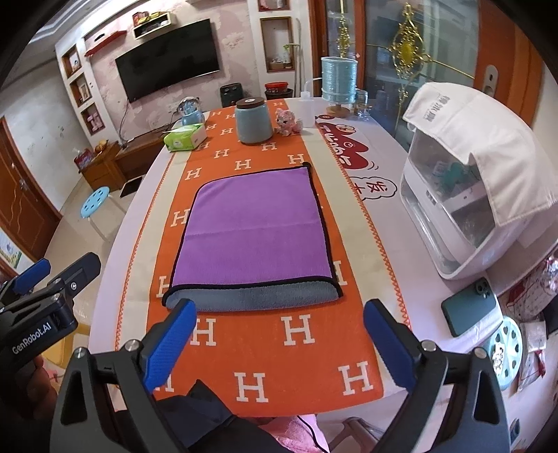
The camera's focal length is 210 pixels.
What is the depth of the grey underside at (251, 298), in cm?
32.9
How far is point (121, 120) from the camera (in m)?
1.72
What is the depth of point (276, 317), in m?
0.31
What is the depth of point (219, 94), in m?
1.82
